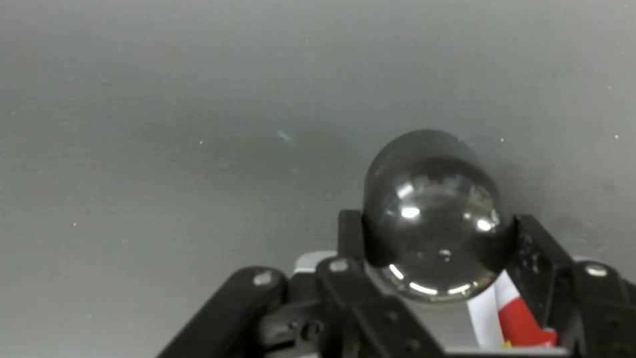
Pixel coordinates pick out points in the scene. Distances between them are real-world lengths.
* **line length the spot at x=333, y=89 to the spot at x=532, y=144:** 12.2cm.
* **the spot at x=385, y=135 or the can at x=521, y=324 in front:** The can at x=521, y=324.
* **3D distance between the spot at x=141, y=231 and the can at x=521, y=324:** 24.8cm.
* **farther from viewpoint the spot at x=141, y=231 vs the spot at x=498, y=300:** The spot at x=141, y=231.
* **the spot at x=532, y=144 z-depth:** 28.4cm.
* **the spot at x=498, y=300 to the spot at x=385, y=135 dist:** 11.6cm.
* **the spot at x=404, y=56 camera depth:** 27.4cm.
